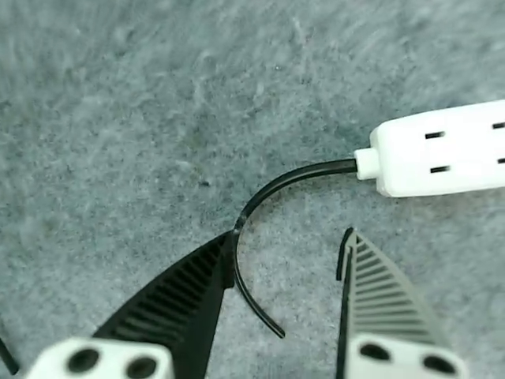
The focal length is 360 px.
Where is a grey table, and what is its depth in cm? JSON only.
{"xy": [119, 118], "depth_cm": 14.7}
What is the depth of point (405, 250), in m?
0.16
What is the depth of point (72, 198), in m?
0.16
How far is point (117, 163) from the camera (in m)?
0.15
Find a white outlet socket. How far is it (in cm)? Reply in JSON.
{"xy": [442, 157], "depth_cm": 12.0}
